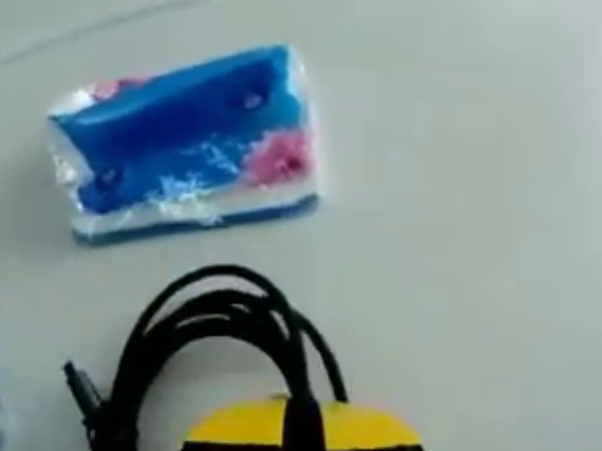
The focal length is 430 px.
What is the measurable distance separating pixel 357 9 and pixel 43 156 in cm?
23.1

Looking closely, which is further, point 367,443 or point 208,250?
point 208,250

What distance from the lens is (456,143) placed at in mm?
201

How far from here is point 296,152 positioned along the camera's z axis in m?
0.20

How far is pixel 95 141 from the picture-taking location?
7.81 inches

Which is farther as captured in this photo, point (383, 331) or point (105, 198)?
point (105, 198)

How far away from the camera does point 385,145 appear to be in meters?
0.20

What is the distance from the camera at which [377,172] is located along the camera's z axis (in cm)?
19.9

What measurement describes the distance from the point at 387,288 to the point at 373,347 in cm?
2.5

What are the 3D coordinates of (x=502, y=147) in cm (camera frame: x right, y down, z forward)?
(10.2, -3.9, 19.7)

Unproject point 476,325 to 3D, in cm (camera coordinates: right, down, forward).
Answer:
(7.0, 4.0, 15.8)

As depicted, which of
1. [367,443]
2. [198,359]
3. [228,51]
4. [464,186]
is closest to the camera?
[367,443]

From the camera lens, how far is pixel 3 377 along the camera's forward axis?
0.17 m

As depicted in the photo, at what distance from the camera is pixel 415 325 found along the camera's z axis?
0.532ft

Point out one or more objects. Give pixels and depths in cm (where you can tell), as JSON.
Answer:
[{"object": "black cable", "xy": [214, 325]}, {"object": "tissue pack", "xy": [184, 143], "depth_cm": 20.8}]

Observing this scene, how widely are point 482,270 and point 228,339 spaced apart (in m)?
0.11

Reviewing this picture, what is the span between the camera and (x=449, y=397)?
0.15m

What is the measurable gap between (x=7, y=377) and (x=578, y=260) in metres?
0.28
